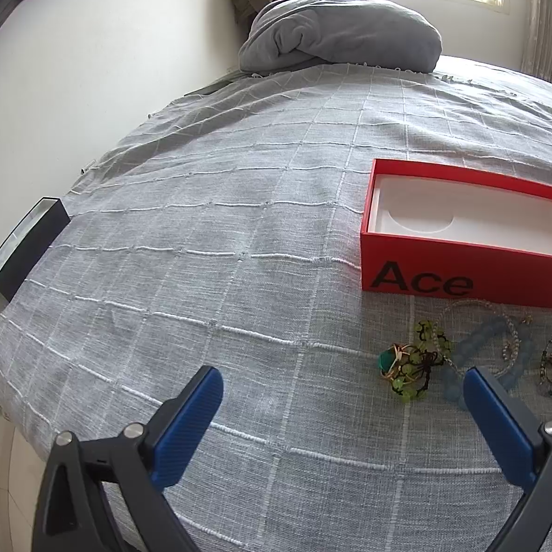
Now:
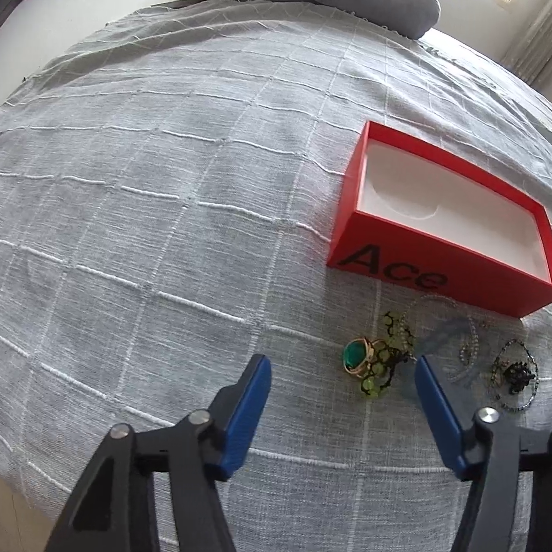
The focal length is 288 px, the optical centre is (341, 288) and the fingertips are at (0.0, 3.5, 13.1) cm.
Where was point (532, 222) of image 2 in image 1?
out of view
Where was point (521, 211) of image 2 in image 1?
[545, 202]
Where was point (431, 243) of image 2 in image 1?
[444, 247]
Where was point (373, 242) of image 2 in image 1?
[390, 259]
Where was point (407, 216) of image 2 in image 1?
[422, 232]
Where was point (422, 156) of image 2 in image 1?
[436, 177]
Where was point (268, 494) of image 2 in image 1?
[307, 491]
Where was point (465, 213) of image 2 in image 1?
[483, 218]
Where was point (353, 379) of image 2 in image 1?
[390, 384]
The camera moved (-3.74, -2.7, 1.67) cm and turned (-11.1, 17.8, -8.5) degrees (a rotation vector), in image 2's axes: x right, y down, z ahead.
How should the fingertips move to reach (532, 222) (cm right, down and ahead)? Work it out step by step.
In image 1: out of view, so can't triangulate
Depth ≈ 21.3 cm
Right of the camera ≈ 17.2 cm
Down from the camera ≈ -5.9 cm
From the fingertips = (right, down, depth) - fingertips = (17.2, -5.9, 21.3) - (0.0, 3.5, 13.1) = (17.2, -9.4, 8.2) cm
Between the fingers? no
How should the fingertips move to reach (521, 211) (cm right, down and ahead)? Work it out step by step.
In image 1: (545, 202)
Lens distortion: too large to triangulate
Depth ≈ 21.4 cm
Right of the camera ≈ 16.1 cm
Down from the camera ≈ -6.9 cm
From the fingertips = (right, down, depth) - fingertips = (16.1, -6.9, 21.4) - (0.0, 3.5, 13.1) = (16.1, -10.4, 8.3) cm
Between the fingers? no
